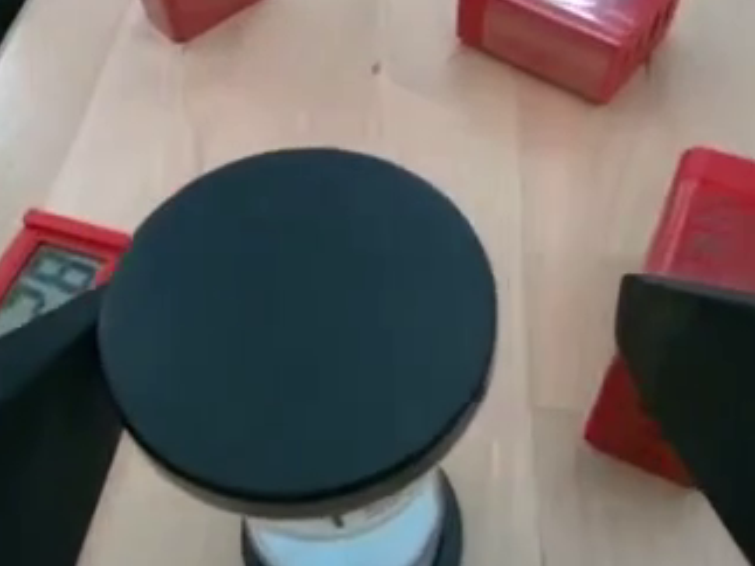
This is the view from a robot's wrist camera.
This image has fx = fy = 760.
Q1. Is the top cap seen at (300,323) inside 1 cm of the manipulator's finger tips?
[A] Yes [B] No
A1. [B]

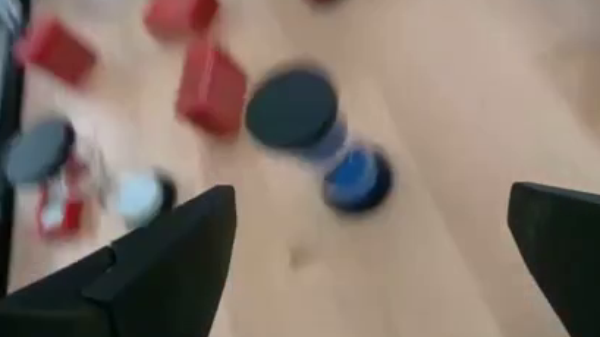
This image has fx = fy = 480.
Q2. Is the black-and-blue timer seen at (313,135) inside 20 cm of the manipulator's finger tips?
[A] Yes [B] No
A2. [A]

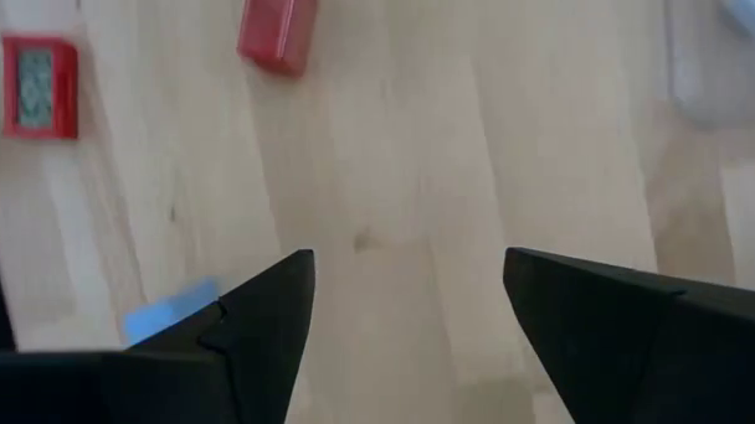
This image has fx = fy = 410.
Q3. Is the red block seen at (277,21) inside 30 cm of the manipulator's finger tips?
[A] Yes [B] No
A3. [A]

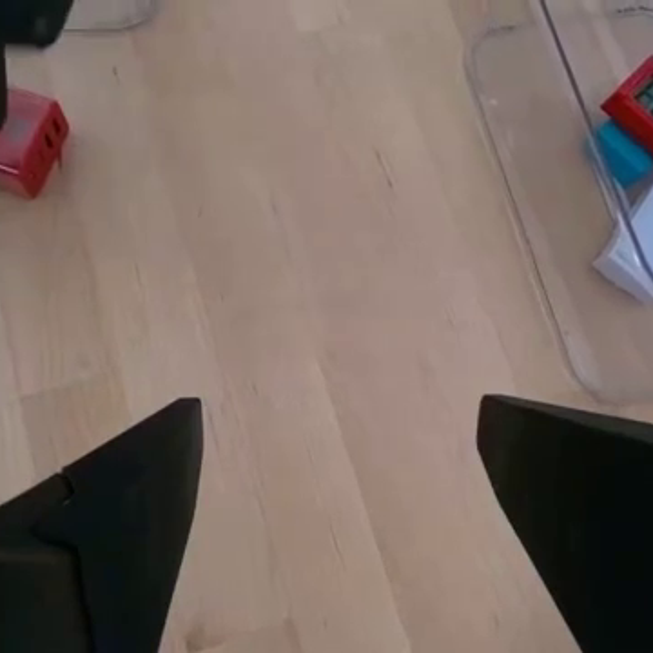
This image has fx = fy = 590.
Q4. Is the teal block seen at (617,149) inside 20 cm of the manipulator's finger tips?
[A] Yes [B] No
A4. [B]

